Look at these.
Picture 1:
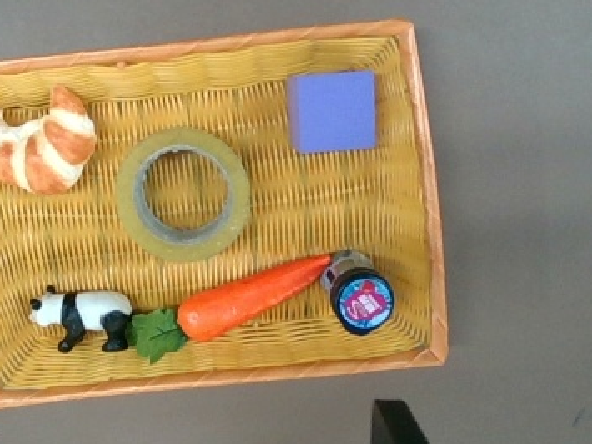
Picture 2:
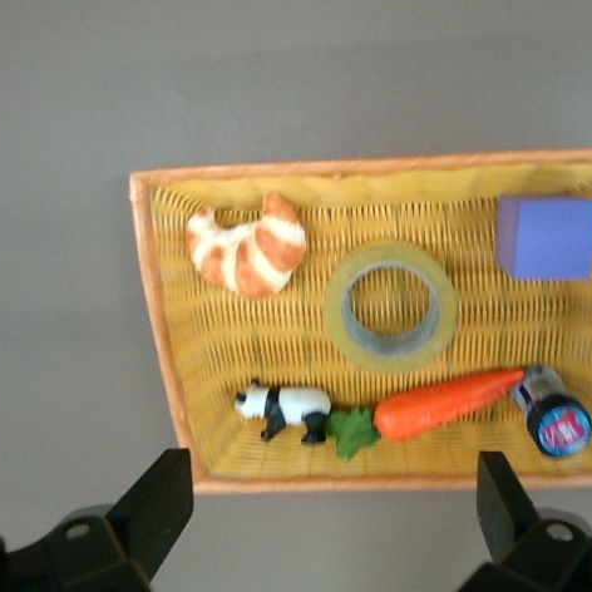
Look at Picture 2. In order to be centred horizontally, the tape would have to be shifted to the left.
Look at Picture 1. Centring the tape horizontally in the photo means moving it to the right.
